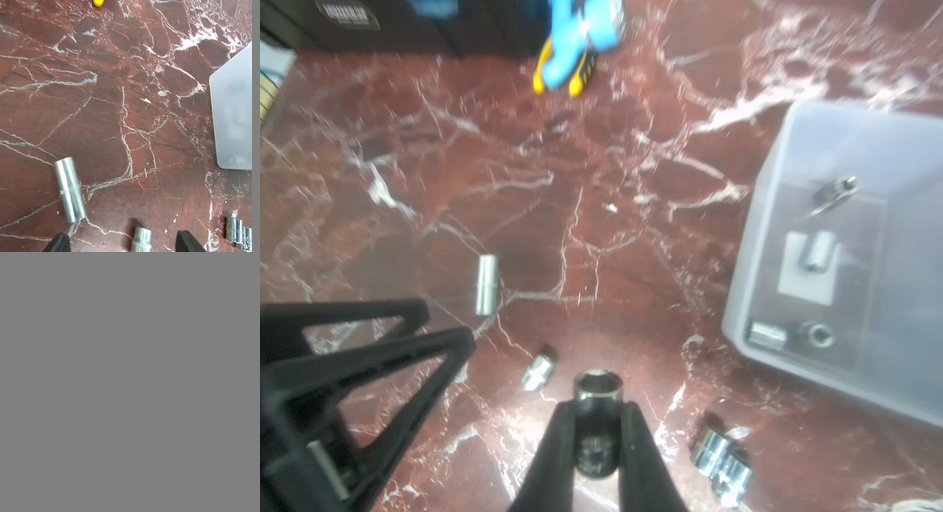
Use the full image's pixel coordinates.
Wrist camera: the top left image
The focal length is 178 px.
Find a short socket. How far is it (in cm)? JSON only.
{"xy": [141, 243], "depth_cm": 15.9}
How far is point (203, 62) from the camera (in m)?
0.274
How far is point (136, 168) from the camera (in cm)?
18.8
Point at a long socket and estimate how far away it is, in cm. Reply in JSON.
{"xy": [69, 190], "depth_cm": 14.2}
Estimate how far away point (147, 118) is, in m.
0.208
